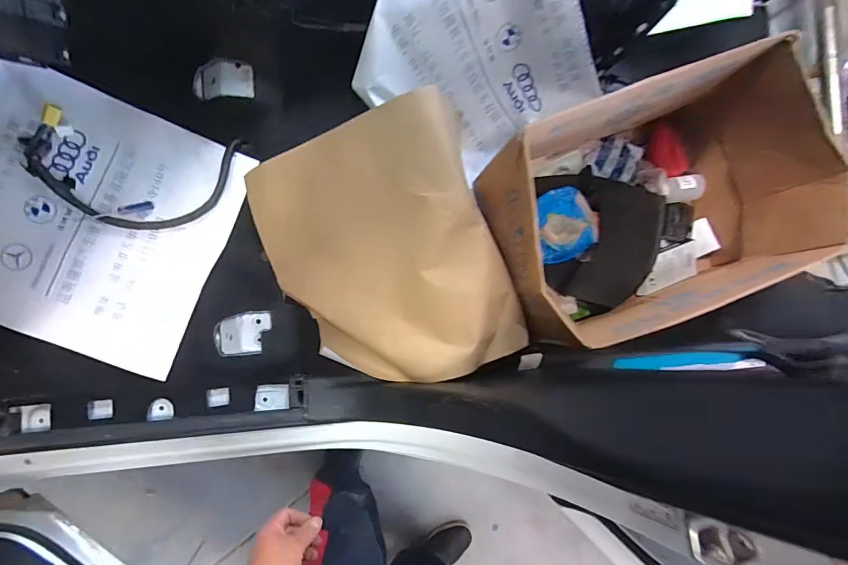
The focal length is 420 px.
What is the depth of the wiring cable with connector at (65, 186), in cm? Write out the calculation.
Edge pixels: (18, 142), (227, 184)
Real size ≈ 35.7 cm
Apparent size = √((227 − 18)² + (184 − 142)²) = 213 px
Depth = focal length × real size / apparent size = 420 × 35.7 / 213 = 70.4 cm
